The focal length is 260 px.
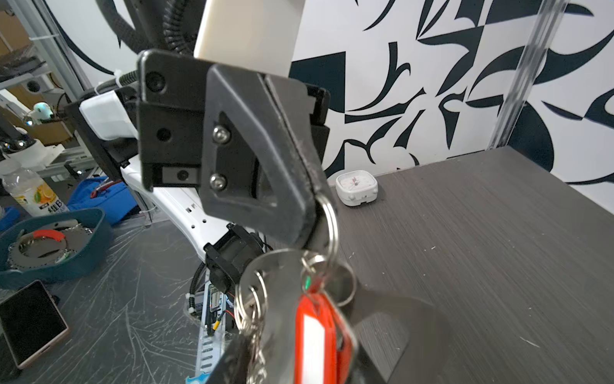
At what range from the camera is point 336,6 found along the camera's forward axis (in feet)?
1.746

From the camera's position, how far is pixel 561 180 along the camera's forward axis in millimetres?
646

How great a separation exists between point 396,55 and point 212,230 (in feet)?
1.787

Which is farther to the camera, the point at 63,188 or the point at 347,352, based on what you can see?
the point at 63,188

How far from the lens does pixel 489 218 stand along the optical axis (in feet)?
1.885

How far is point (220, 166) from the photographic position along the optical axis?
0.117 m

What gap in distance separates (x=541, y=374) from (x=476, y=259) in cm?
18.0

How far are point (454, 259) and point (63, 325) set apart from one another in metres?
0.730

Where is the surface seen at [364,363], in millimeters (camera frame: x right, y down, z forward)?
(16, 45, 72)

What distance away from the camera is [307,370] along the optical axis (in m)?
0.071

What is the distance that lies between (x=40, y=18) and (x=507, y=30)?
37.23 inches

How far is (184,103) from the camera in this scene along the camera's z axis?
0.115m

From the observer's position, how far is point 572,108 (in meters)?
0.624

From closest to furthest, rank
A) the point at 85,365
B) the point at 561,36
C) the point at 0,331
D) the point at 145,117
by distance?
the point at 145,117 < the point at 85,365 < the point at 0,331 < the point at 561,36

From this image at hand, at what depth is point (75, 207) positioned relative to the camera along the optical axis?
0.689 meters

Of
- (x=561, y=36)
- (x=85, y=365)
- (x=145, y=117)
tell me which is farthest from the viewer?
(x=561, y=36)

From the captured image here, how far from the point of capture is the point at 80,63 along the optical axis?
48.7 centimetres

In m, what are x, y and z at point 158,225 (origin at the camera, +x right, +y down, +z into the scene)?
(-0.381, 0.079, 0.643)

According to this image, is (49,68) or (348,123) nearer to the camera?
(49,68)

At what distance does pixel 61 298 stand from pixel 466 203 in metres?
0.895

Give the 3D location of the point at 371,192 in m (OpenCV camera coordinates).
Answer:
(0.151, 0.003, 0.623)

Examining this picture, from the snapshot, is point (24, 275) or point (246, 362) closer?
point (246, 362)

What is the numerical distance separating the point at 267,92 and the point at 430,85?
693 mm
